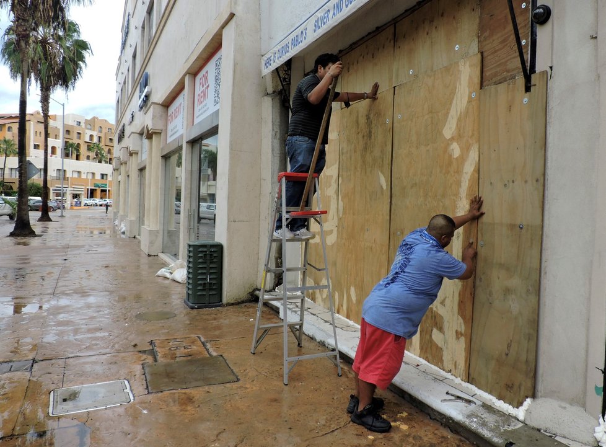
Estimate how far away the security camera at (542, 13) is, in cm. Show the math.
Edge pixels: (541, 4), (541, 25)
True span ~ 13.6 cm
Apparent span = 25 - 4 = 21 px
Focal length ~ 440 px
Distance from the camera = focal length * true span / apparent span = 440 * 13.6 / 21 = 285.0 cm
